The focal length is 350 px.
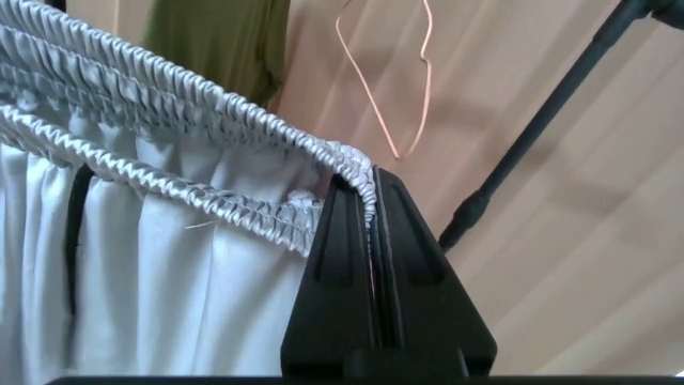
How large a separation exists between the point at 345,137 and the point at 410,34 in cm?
25.8

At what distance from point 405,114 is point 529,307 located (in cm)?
69.9

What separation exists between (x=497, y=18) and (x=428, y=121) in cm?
22.8

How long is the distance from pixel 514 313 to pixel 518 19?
2.666 ft

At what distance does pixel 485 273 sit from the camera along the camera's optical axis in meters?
0.960

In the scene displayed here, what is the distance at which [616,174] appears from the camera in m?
0.763

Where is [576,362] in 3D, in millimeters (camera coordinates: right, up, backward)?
(713, -511, -1039)

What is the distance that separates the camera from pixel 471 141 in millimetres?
764

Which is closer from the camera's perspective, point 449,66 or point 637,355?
point 449,66

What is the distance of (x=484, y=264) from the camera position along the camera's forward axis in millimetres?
944

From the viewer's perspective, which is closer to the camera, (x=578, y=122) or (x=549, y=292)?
(x=578, y=122)

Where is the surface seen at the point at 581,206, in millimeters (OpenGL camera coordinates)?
(570, -32, -815)

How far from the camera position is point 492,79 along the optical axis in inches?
27.30

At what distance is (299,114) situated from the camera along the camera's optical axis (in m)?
0.793

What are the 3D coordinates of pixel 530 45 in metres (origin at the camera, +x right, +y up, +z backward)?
(0.358, 0.281, -0.650)

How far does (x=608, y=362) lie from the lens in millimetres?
987

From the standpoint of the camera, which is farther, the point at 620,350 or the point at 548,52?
the point at 620,350

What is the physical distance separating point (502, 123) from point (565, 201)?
26.4 centimetres

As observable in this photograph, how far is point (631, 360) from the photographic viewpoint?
3.149 ft

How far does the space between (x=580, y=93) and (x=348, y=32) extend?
18.83 inches

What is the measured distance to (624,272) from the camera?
89.6 centimetres
